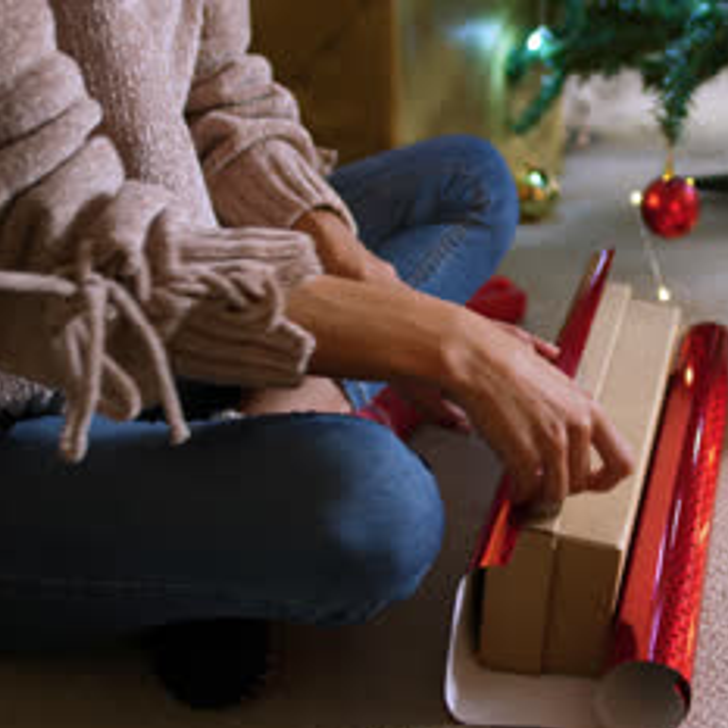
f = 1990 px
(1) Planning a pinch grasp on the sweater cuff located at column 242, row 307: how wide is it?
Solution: about 0.4 ft
